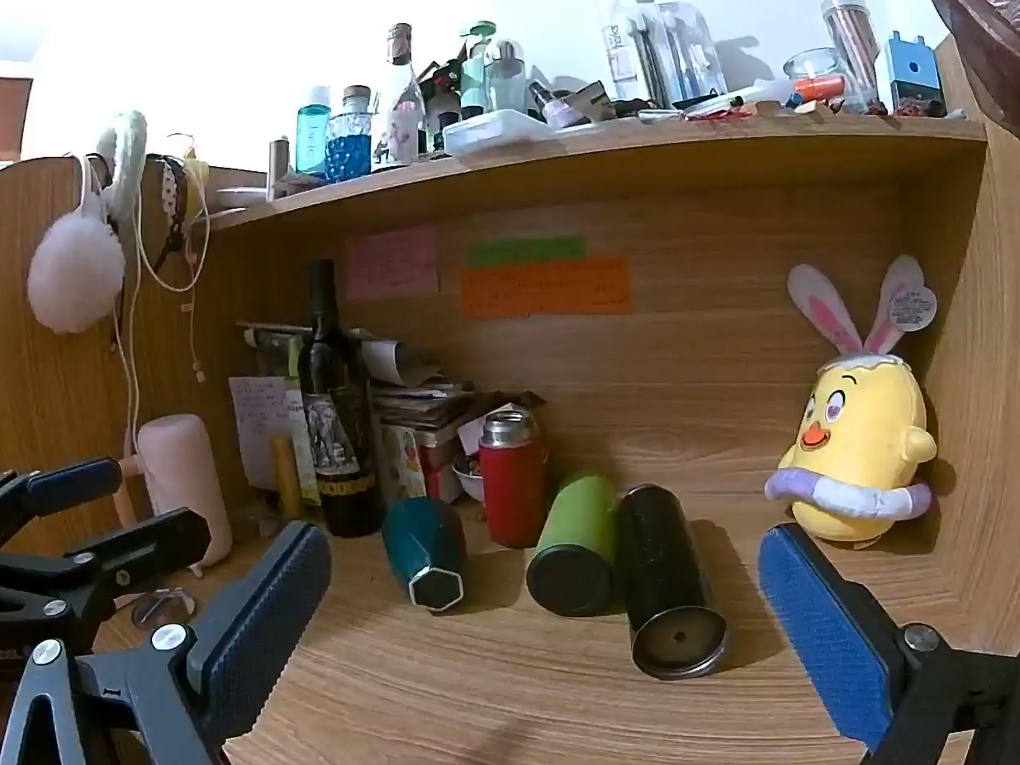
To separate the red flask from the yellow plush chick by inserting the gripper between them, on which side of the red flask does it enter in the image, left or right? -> Right.
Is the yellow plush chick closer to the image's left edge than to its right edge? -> No.
